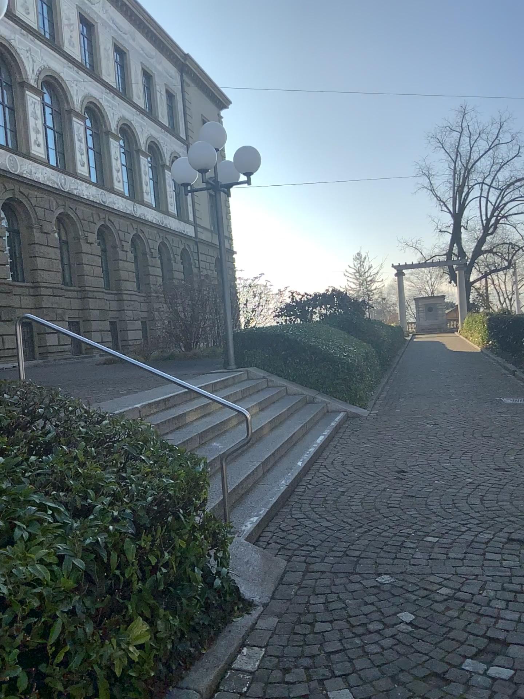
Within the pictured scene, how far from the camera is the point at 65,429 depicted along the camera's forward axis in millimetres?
3000

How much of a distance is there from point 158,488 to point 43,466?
0.54 m

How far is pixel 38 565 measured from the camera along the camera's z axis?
79.0 inches

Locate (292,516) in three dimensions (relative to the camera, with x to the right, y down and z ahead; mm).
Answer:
(250, 1396, 4648)

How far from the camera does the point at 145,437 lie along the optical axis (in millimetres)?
3324

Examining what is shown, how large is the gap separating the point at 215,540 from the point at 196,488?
0.31 meters

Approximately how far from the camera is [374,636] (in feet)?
9.45

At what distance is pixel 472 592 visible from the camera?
322 cm

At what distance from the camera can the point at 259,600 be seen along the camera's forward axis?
3318 mm

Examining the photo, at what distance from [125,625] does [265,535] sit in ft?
6.87

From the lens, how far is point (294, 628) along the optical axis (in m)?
3.02

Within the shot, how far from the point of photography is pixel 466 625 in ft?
9.51

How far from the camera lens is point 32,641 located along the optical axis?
1833 mm

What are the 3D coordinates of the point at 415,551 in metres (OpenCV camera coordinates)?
(1.02, 1.39, 3.84)

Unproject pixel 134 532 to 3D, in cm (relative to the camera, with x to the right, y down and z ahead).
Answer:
(-56, 84, 256)
